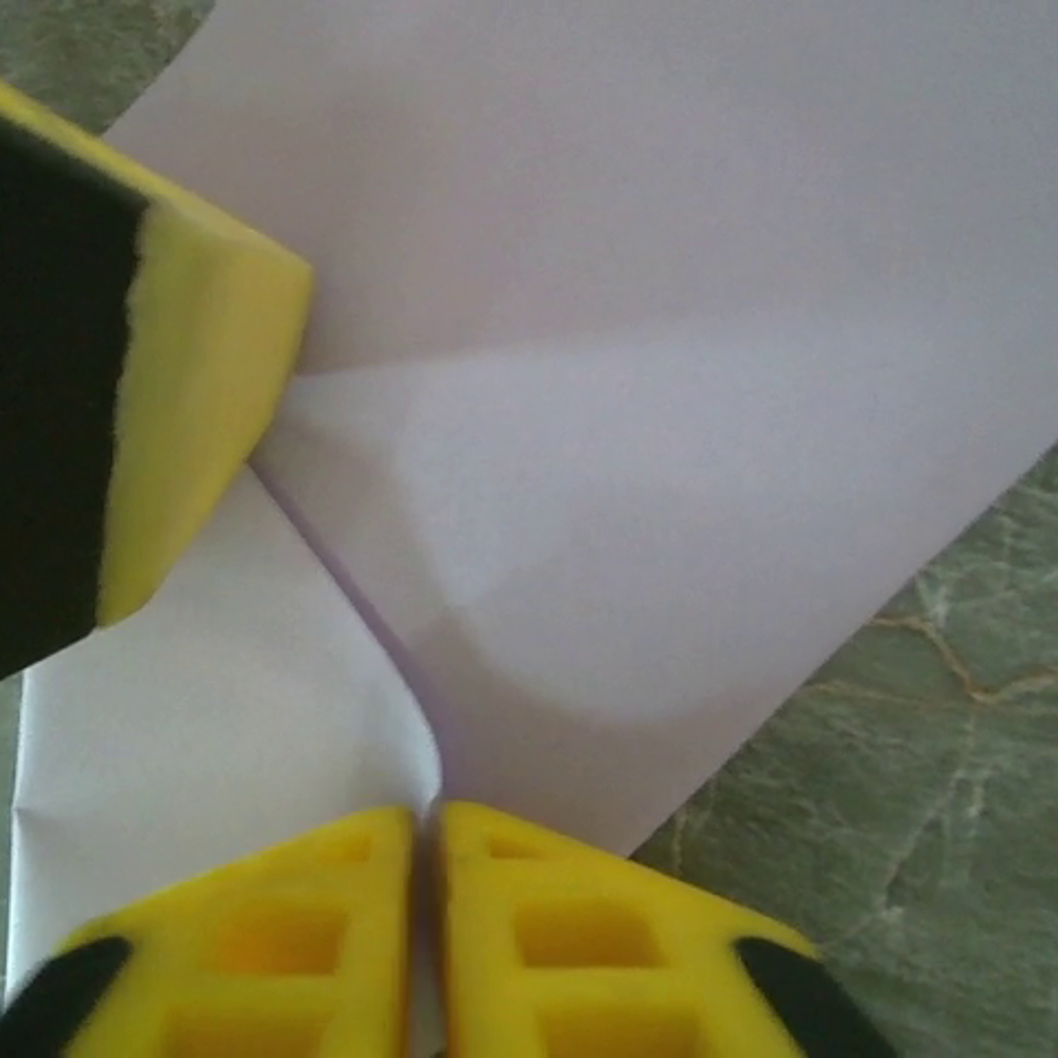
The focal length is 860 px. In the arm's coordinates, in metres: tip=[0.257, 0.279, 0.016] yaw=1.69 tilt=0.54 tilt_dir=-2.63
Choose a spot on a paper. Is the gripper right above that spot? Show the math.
Paper: at (713, 296)
Where the gripper would land: (435, 843)
Offset right in the image: about 0.029 m
Offset up in the image: about 0.059 m
Image right, in the arm's axes = (cos(yaw), sin(yaw)) = (cos(1.69), sin(1.69)) = (-0.119, 0.993)
Image up, in the arm's axes = (-sin(yaw), cos(yaw)) = (-0.993, -0.119)
Move = offset right * image right + offset up * image up = 0.029 * (-0.119, 0.993) + 0.059 * (-0.993, -0.119) = (-0.062, 0.022) m
New position = tip + move = (0.257, 0.279) + (-0.062, 0.022) = (0.195, 0.301) m
Distance to move = sqrt((-0.062)^2 + 0.022^2) = 0.066 m
Lined up (within 0.02 m)? 0.066 >= 0.02, so no
